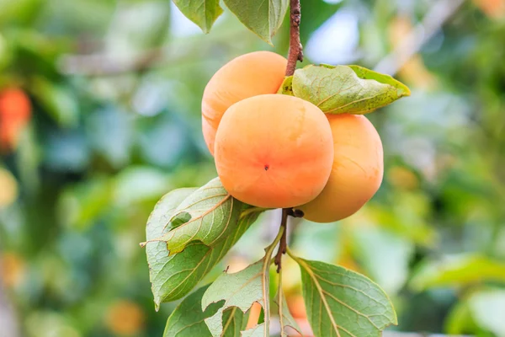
<question>camera to the persimmon at (273, 151) distance pls
Answer in cm. Number only.</question>
<answer>47.2</answer>
<question>Camera distance of the green leaf at (191, 258)? Answer in cm. Number only.</question>
<answer>51.9</answer>
<question>Determine whether the large green leaf at (346, 88) is positioned at a distance of less than 29 centimeters from the camera. Answer yes or no.</question>
<answer>no</answer>
<question>Please tell me the depth of the surface at (180, 231) as seen from the camera. Answer in cm. Number only.</question>
<answer>49.3</answer>
<question>In this image, is the fruit stem at (282, 238) over 30 centimeters away from the camera? Answer yes or no.</question>
<answer>yes</answer>
<question>How far off is the surface at (312, 175) from whoever took this picture? Answer in cm. Number only.</question>
<answer>47.9</answer>
<question>How much distance separates the camera from the surface at (241, 172)? Answer in cm. Number only.</question>
<answer>48.0</answer>
